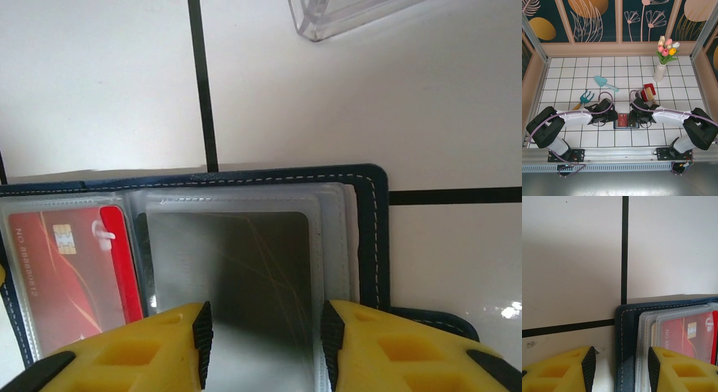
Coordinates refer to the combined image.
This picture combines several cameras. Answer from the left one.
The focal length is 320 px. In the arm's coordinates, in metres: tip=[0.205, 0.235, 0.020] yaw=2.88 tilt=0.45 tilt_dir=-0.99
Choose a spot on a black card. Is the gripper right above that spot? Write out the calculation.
Black card: pixel (236, 261)
Where the gripper would land: (277, 304)
Offset right in the image ≈ -0.013 m
Offset up in the image ≈ 0.013 m
Image right, in the arm's axes = (cos(yaw), sin(yaw)) = (cos(2.88), sin(2.88)) = (-0.966, 0.259)
Image up, in the arm's axes = (-sin(yaw), cos(yaw)) = (-0.259, -0.966)
Move = offset right * image right + offset up * image up = -0.013 * (-0.966, 0.259) + 0.013 * (-0.259, -0.966) = (0.009, -0.016) m
Goal = tip + move = (0.205, 0.235) + (0.009, -0.016) = (0.214, 0.219) m
Distance to move = sqrt(0.009^2 + (-0.016)^2) = 0.018 m
Lined up (within 0.02 m)? 0.018 < 0.02, so yes
